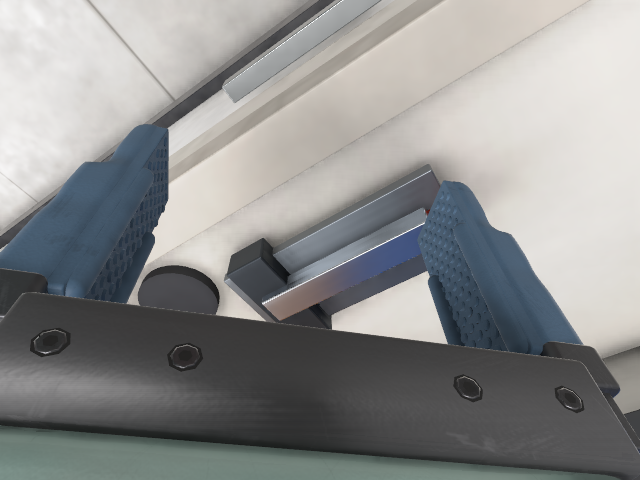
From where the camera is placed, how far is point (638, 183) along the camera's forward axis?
0.37m

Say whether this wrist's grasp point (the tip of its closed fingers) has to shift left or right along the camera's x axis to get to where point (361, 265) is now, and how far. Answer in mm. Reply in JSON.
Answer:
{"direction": "right", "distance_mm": 41}

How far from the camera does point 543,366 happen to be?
0.07m

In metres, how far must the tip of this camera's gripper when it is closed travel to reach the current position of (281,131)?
0.17

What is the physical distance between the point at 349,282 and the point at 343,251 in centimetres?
2.9

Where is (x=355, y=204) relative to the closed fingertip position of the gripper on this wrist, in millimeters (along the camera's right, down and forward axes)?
(36, -13, 216)

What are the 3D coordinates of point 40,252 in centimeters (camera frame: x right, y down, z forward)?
(-5.4, 0.2, 8.2)

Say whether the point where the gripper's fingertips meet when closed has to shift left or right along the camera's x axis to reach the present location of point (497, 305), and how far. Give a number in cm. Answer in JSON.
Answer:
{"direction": "right", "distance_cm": 4.9}

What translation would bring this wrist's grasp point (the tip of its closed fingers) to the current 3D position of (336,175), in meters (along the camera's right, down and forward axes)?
(0.020, -0.037, 0.209)

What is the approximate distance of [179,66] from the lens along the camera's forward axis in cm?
112.2

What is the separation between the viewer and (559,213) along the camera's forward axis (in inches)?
15.35

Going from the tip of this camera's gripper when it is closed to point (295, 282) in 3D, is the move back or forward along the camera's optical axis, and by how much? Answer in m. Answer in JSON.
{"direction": "forward", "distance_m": 0.231}

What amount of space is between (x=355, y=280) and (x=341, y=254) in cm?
2.7

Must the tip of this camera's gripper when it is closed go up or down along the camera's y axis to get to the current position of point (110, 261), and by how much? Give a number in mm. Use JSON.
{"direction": "down", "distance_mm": 23}

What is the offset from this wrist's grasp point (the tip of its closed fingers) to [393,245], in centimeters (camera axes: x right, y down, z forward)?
(6.7, 2.3, 20.1)

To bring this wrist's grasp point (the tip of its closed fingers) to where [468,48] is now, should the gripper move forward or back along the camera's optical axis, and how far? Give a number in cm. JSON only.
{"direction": "forward", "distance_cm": 12.1}

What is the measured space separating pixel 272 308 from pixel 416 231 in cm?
15.1

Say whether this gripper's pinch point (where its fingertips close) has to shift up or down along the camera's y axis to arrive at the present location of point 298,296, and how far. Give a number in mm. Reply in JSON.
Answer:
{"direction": "down", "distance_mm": 70}

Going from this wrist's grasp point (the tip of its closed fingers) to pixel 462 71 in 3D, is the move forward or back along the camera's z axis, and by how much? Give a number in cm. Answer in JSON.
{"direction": "forward", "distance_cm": 13.0}

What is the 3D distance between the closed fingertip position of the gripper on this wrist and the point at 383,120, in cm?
17.1
